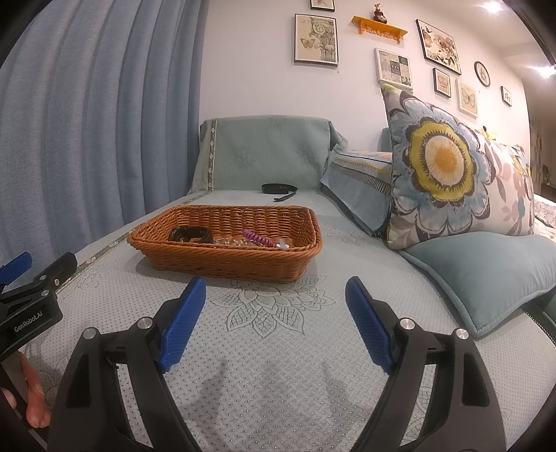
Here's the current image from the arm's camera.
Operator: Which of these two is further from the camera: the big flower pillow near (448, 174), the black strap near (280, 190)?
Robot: the black strap
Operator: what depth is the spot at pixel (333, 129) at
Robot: approx. 1.182 meters
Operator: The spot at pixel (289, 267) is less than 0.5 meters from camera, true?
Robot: yes
